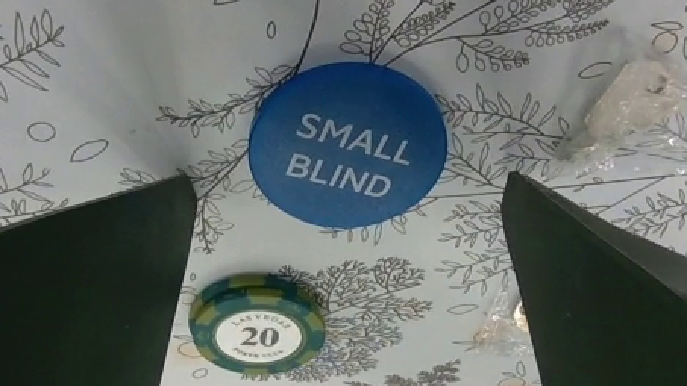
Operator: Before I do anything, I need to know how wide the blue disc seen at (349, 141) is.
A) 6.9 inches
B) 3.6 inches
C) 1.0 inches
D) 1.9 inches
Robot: D
